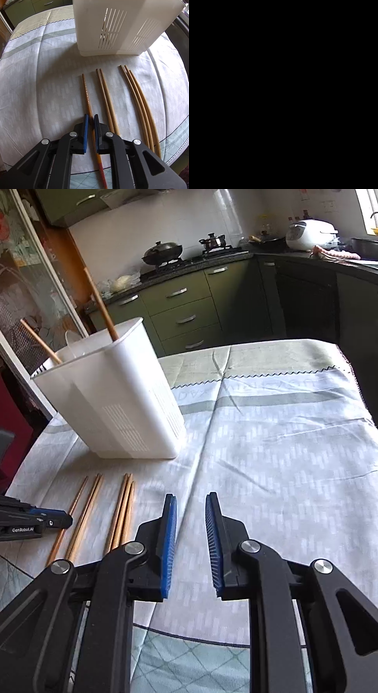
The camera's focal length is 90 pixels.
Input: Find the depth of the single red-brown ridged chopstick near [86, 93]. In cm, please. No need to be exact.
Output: 13 centimeters
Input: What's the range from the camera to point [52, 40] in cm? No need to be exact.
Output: 15 centimeters
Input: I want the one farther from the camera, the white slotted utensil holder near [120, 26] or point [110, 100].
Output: point [110, 100]
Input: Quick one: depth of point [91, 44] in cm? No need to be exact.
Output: 12 centimeters
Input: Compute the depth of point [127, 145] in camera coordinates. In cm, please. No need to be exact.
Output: 7 centimeters
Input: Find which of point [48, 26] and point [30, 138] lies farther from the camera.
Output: point [48, 26]
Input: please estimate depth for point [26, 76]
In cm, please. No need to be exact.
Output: 13 centimeters
